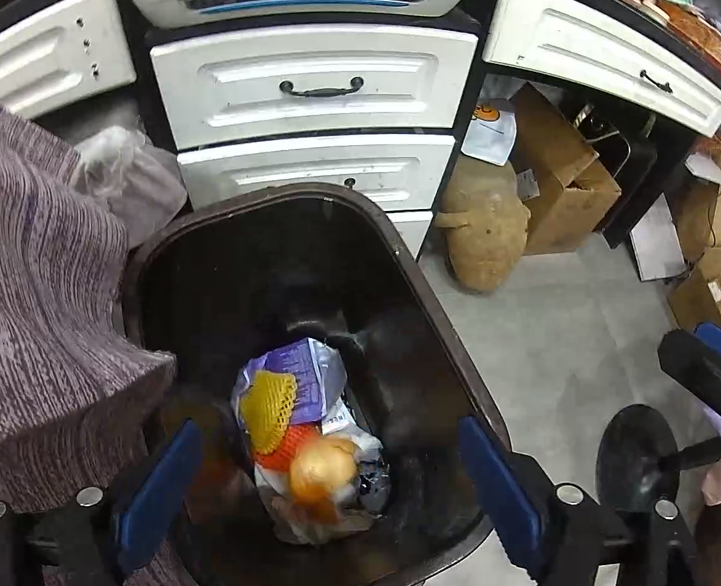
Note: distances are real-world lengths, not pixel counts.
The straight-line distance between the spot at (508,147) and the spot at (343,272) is 63 centimetres.
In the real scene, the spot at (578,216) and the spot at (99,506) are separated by 107 centimetres, point to point.
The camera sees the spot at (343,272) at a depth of 36 centimetres.
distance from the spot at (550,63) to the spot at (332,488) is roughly 67 centimetres
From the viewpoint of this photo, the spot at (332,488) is 38 centimetres away.
